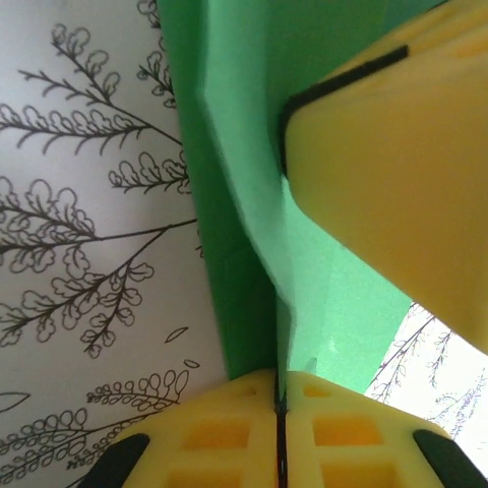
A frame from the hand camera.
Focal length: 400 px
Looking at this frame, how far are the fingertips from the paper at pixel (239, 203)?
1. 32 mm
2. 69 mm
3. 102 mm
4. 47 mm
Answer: 4. 47 mm
